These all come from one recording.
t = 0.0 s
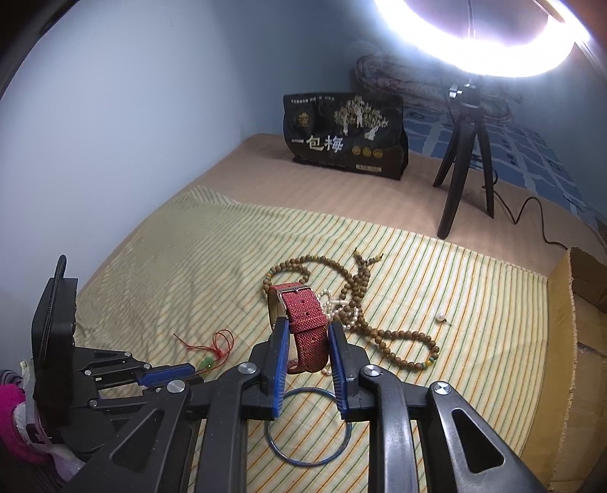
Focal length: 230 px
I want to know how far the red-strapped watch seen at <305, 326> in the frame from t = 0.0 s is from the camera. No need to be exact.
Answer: Estimated at 12 centimeters.
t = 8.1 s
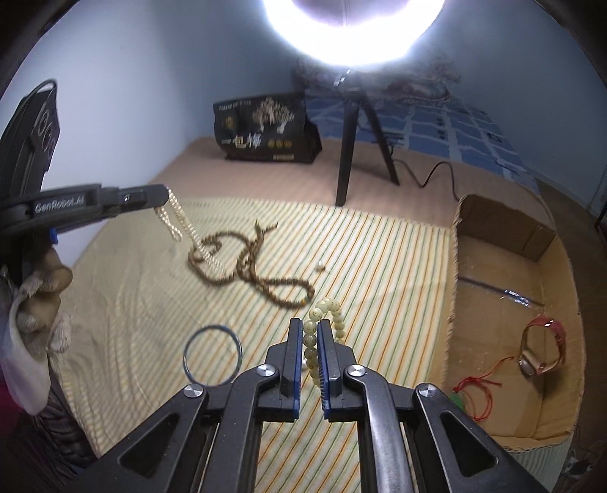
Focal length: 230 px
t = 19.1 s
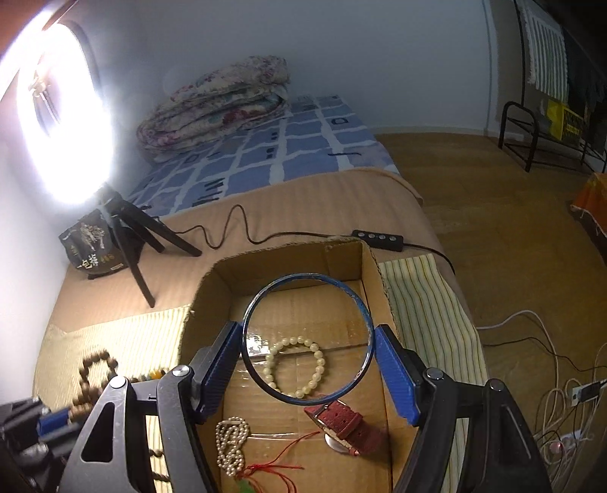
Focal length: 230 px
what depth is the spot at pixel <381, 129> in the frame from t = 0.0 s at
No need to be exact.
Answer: Estimated at 32 centimeters.
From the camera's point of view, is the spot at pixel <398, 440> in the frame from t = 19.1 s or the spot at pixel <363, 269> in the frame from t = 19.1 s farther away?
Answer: It would be the spot at pixel <363, 269> in the frame from t = 19.1 s.
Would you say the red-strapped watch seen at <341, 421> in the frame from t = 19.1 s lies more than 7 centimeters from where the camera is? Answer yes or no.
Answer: Yes.
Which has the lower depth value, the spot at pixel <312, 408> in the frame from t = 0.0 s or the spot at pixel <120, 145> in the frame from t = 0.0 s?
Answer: Looks like the spot at pixel <312, 408> in the frame from t = 0.0 s.
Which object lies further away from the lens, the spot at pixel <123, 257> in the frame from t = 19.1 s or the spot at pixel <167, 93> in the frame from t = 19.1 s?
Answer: The spot at pixel <167, 93> in the frame from t = 19.1 s is further away.
